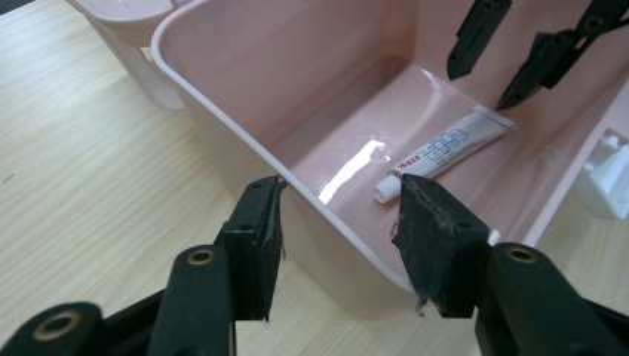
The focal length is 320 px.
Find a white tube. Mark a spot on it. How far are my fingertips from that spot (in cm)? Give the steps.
Where the fingertips would meet: at (343, 196), depth: about 11.2 cm
White tube: at (484, 125), depth: about 24.8 cm
Forward = object depth - fingertip depth = 24.8 - 11.2 = 13.6 cm
Right of the fingertips: about 12.2 cm
Down from the fingertips: about -4.7 cm
Straight-line distance = sqrt(forward^2 + right^2 + down^2) = sqrt(13.6^2 + 12.2^2 + (-4.7)^2) = 18.9 cm
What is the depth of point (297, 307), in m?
0.199
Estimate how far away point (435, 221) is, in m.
0.076
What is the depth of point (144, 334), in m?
0.062
